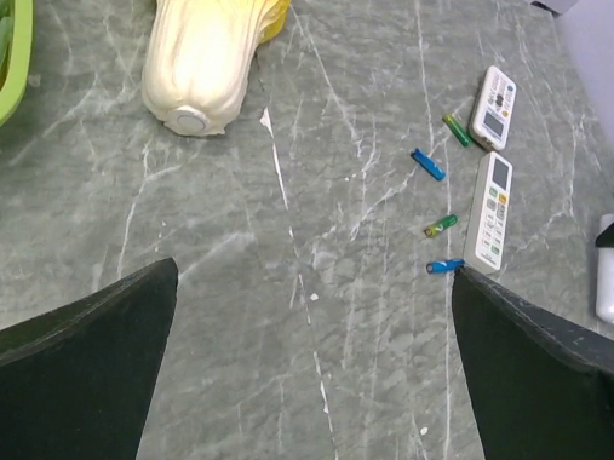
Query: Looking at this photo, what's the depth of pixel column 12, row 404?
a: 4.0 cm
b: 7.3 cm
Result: b
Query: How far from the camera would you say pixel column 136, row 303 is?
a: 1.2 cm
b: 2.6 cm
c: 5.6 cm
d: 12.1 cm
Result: d
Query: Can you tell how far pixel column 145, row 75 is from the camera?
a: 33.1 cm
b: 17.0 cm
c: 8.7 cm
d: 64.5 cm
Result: a
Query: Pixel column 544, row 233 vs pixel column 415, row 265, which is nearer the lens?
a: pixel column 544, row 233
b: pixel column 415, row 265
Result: b
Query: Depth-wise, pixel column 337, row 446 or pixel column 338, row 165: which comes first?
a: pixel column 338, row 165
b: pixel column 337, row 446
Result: b
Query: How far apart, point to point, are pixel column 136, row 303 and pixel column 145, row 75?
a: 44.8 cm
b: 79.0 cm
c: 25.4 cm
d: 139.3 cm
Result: c
